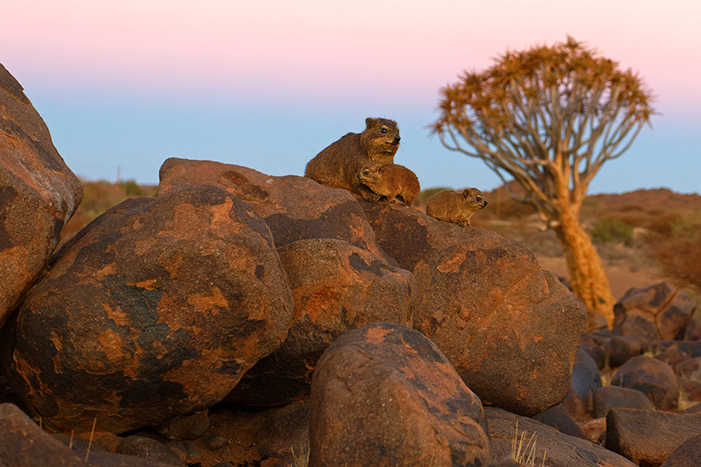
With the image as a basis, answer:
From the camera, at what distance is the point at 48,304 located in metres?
4.35

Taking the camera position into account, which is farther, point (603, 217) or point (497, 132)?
point (603, 217)

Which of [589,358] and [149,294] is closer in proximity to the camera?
[149,294]

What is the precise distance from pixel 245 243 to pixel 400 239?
2.72m

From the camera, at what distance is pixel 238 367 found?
468 cm

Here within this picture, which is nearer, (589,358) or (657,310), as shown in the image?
(589,358)

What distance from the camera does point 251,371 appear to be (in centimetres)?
537

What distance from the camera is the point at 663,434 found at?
21.3ft

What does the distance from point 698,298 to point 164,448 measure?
1814 cm

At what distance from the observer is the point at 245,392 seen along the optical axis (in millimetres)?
5506

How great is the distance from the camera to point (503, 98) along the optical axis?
1790cm

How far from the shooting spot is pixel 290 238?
5860 mm

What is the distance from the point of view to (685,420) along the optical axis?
22.4ft

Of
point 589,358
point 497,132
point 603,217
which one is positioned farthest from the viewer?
point 603,217

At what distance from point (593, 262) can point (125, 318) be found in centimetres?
1442

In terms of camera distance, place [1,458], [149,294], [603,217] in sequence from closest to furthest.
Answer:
[1,458] → [149,294] → [603,217]

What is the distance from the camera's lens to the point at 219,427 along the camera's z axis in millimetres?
5449

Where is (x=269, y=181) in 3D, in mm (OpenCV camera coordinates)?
(-699, -452, 6358)

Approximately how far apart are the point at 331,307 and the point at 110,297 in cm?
155

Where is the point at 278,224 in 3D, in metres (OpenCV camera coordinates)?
(-0.58, -0.07, 5.93)

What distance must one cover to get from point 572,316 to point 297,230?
282cm

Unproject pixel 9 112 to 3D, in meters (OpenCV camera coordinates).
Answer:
(-2.29, -0.82, 4.97)

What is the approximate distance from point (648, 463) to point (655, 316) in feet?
29.4
